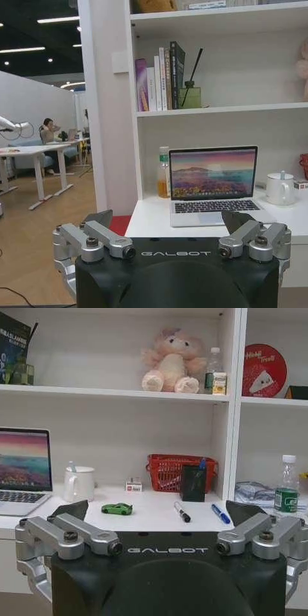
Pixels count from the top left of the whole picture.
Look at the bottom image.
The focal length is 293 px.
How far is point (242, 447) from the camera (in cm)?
118.3
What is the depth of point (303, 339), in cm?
115.0
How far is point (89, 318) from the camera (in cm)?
115.7
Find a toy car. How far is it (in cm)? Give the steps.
Position in the image: (117, 508)
Edge pixels: (101, 509), (132, 509)
Size in the image = 132 - 101 = 31 px
Actual size: about 8.2 cm
Distance from the camera = focal length * actual size / size in the image = 293 * 8.2 / 31 = 77.5 cm
